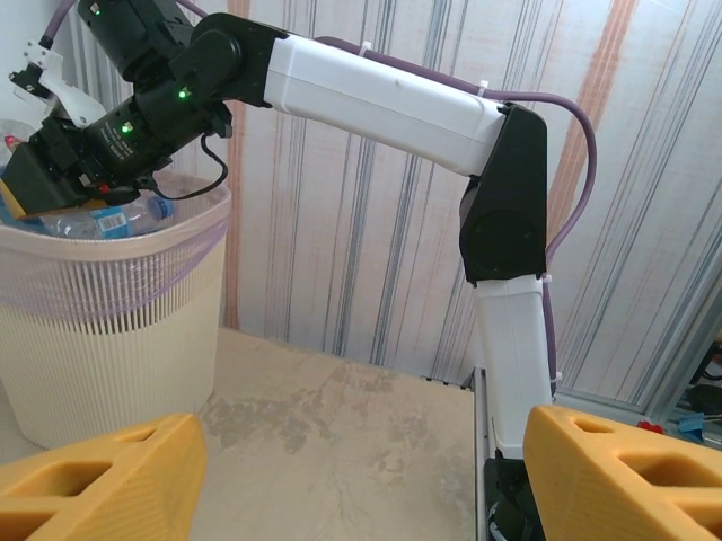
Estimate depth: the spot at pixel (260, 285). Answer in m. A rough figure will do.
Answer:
0.83
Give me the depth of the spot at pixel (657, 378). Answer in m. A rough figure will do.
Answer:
0.72
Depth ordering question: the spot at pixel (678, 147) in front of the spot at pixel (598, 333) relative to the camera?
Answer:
Yes.
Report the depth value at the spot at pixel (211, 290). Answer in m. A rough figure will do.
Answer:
0.52
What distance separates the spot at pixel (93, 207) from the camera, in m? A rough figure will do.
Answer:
0.43
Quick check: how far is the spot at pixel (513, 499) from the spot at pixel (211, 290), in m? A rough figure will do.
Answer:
0.40
